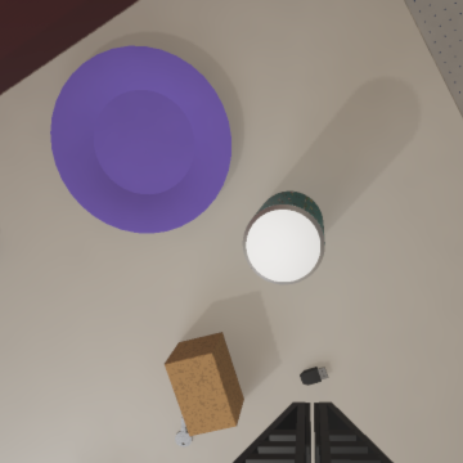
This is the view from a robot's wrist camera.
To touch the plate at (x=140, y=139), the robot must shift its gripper 18.4 cm left, 7.3 cm up and 38.3 cm forward.
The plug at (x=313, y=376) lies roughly 42.4 cm from the fingertips.
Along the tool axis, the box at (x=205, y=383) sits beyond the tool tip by 32.8 cm.
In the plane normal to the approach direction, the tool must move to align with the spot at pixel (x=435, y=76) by 12.9 cm right and 13.7 cm up.
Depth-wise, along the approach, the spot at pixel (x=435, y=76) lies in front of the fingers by 38.3 cm.
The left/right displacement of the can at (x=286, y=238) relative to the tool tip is 2.1 cm left.
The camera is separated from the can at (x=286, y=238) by 40.4 cm.
